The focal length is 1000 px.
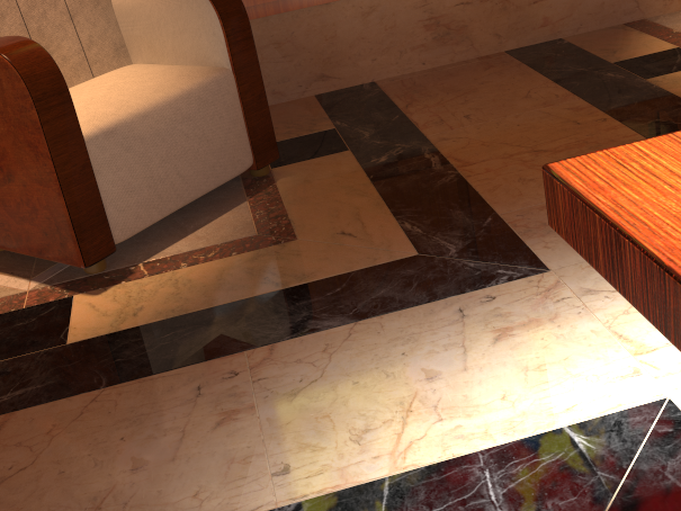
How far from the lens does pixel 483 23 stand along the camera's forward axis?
3.61 metres

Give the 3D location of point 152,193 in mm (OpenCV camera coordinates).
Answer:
(-481, -161, 2552)

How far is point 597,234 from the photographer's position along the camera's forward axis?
42.7 inches

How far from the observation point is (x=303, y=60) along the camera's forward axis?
3.54m

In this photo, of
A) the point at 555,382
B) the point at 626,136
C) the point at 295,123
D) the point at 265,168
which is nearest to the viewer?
the point at 555,382

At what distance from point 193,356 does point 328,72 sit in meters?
1.77

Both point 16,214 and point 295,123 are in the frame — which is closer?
point 16,214

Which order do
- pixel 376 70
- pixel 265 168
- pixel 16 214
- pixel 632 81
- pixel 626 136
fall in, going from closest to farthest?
pixel 16 214
pixel 626 136
pixel 265 168
pixel 632 81
pixel 376 70

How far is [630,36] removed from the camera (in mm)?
3535

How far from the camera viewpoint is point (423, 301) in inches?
81.7

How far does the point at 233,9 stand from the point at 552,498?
5.60 feet

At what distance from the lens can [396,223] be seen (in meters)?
2.45

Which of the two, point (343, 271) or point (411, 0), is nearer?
point (343, 271)

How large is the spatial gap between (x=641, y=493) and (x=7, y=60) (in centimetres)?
163

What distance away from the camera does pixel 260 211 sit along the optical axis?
2.68m

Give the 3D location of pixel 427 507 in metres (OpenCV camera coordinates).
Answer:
(0.13, 0.37, 1.51)

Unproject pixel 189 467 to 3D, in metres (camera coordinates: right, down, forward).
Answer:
(-0.25, 0.35, 1.71)

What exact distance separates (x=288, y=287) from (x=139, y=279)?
416 mm

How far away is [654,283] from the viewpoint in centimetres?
97

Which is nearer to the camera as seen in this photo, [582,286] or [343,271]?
[582,286]

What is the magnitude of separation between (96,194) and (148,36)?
2.15ft

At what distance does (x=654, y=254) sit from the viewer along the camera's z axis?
0.96m

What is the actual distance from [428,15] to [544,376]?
2.10 meters
